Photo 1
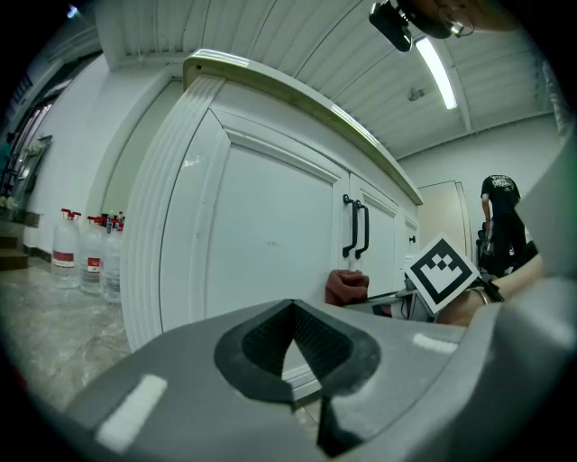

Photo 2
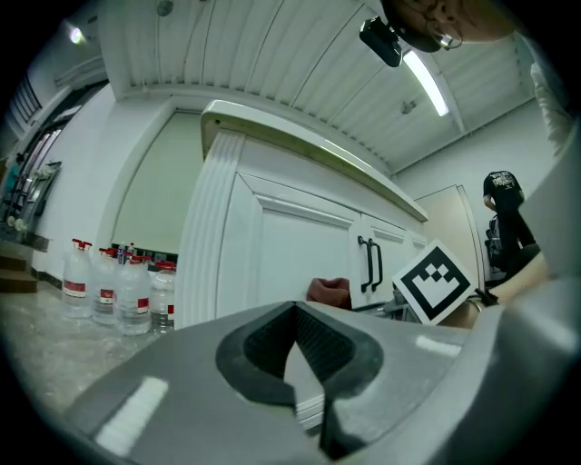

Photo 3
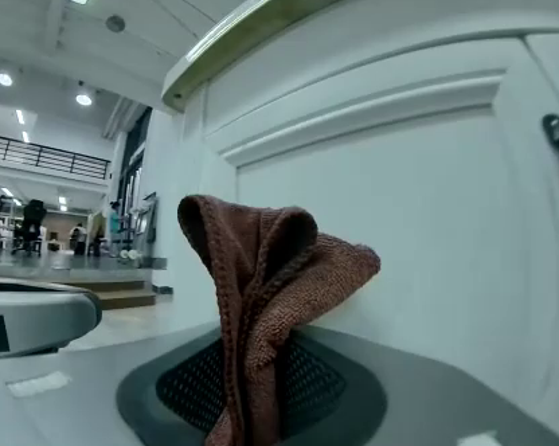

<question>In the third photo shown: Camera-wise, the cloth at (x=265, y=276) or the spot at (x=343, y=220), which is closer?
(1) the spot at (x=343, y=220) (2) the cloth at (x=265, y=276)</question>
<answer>2</answer>
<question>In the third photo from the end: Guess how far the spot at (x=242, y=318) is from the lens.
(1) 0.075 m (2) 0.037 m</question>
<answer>1</answer>
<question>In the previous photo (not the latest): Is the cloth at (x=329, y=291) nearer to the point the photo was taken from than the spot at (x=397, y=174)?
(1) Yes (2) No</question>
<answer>1</answer>
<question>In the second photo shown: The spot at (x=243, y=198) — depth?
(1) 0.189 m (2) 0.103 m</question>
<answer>1</answer>
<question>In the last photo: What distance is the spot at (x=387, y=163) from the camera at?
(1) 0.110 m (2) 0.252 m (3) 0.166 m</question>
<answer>1</answer>
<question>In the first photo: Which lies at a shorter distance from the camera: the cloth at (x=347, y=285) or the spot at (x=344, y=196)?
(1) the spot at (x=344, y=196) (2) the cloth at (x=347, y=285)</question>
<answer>2</answer>
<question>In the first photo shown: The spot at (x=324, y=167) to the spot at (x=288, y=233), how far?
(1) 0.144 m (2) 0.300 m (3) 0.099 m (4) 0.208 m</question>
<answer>1</answer>
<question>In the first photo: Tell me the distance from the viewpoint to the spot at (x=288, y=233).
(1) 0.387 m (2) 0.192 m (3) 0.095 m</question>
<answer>2</answer>
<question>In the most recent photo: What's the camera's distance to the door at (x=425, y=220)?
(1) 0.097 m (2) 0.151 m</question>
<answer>1</answer>
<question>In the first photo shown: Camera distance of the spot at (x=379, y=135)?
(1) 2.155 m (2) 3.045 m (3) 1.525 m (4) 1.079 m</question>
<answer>1</answer>
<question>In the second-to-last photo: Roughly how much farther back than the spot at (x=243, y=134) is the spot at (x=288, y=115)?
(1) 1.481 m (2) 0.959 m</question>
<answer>1</answer>
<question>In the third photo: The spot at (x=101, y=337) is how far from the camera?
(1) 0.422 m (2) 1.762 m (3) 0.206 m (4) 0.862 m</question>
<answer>4</answer>
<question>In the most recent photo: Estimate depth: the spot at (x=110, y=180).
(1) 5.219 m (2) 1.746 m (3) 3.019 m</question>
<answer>1</answer>
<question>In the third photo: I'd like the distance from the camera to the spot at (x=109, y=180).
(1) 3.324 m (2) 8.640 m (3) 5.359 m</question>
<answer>3</answer>
